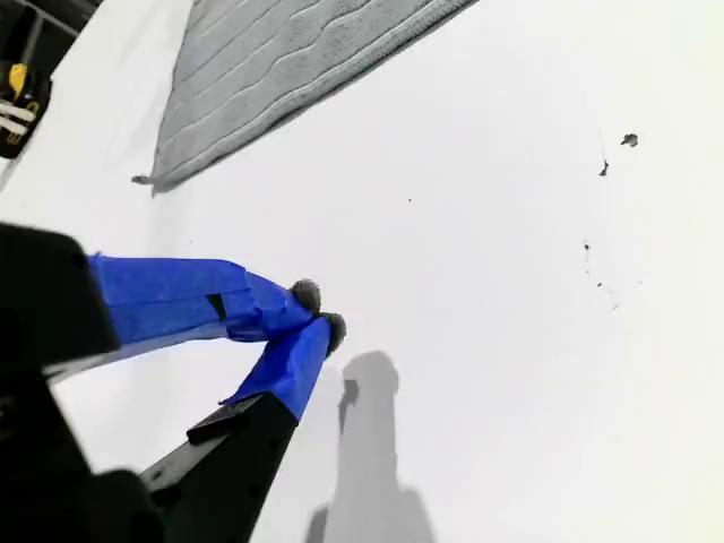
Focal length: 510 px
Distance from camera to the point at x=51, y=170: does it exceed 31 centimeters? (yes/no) Yes.
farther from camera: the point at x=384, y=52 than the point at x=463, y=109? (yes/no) Yes.
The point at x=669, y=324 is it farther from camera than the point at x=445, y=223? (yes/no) No.
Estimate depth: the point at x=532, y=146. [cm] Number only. 14
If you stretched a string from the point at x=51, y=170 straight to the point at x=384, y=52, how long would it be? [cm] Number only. 47
